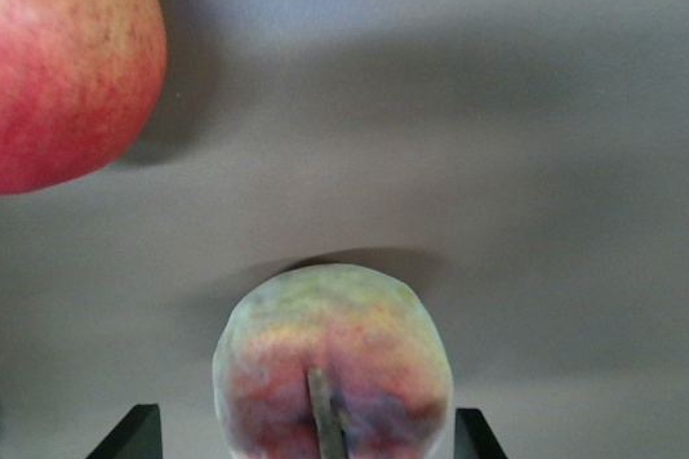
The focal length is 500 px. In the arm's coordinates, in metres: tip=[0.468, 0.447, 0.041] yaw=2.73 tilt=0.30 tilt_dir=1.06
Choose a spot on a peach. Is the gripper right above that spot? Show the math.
Peach: at (332, 371)
Going straight down, the gripper lands at: (312, 419)
Offset right in the picture: about 0.007 m
Offset up in the picture: about 0.031 m
Picture right, in the arm's axes = (cos(yaw), sin(yaw)) = (cos(2.73), sin(2.73)) = (-0.916, 0.400)
Picture up, in the arm's axes = (-sin(yaw), cos(yaw)) = (-0.400, -0.916)
Move = offset right * picture right + offset up * picture up = 0.007 * (-0.916, 0.400) + 0.031 * (-0.400, -0.916) = (-0.019, -0.026) m
Goal = tip + move = (0.468, 0.447) + (-0.019, -0.026) = (0.449, 0.421) m
Length of the move = sqrt((-0.019)^2 + (-0.026)^2) = 0.032 m
Lined up (within 0.02 m)? 0.032 >= 0.02, so no
